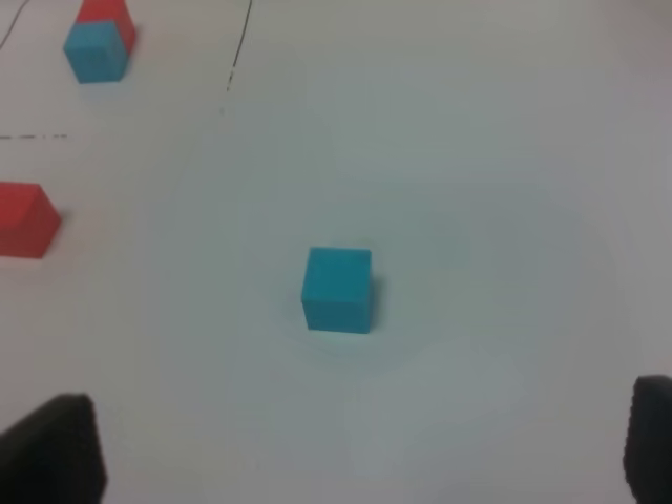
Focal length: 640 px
- Listing the cyan cube at (337, 282) and the red cube at (28, 217) by position from left to right, someone accidentally reversed the order. Which ended up first, the cyan cube at (337, 282) or the red cube at (28, 217)?
[1] the red cube [2] the cyan cube
- 2
- Once the image is turned upside down by a half-turn rotation, is the red cube at (28, 217) on the left or right of the cyan cube at (337, 282)?
[1] right [2] left
- 1
